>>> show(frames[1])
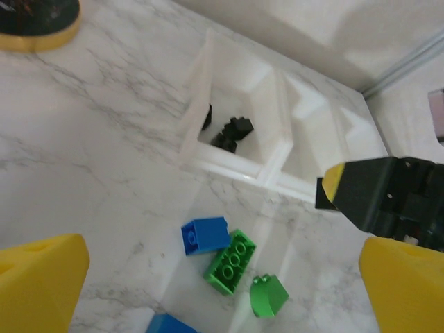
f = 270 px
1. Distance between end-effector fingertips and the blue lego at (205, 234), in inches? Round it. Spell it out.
seven inches
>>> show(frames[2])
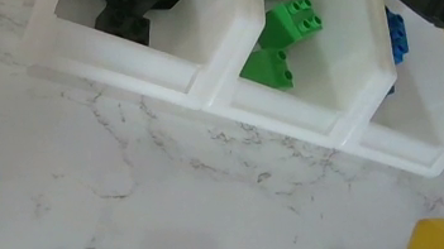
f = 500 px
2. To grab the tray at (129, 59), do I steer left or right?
left
